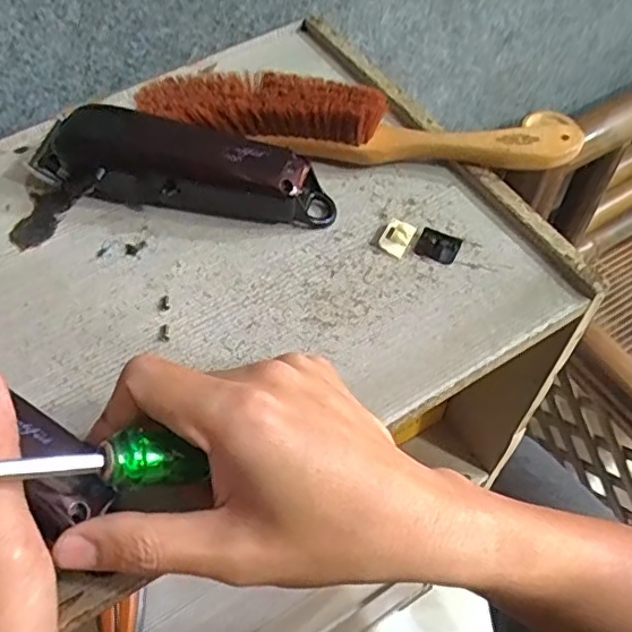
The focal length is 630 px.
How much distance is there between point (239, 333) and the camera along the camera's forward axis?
33.6cm

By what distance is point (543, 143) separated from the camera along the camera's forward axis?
369 mm

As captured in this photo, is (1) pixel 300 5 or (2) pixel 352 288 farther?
(1) pixel 300 5

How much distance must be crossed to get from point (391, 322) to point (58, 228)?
0.206m

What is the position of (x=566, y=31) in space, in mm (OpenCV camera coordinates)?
(288, -327, 726)

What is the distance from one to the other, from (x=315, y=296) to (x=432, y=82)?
421 millimetres

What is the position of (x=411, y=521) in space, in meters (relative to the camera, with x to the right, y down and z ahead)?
(0.037, 0.079, 0.244)

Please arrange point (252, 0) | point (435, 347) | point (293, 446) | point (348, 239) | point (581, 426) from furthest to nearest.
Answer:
point (581, 426), point (252, 0), point (348, 239), point (435, 347), point (293, 446)

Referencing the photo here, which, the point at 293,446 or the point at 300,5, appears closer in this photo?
the point at 293,446

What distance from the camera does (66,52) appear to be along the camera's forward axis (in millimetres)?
438

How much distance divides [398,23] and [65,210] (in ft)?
1.197

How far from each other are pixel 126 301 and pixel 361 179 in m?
0.159

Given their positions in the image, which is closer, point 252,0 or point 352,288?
point 352,288

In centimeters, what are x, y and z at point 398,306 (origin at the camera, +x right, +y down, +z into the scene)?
(4.4, -0.5, 34.0)

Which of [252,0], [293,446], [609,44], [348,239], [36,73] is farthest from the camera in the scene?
[609,44]

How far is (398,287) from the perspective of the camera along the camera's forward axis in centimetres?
34.7

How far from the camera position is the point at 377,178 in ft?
1.278

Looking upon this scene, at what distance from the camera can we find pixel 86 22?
431 millimetres

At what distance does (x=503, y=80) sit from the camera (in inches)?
28.73

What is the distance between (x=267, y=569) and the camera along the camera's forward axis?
0.233 meters

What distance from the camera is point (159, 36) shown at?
0.466 metres

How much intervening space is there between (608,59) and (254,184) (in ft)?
2.282

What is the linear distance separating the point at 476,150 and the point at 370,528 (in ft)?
0.772
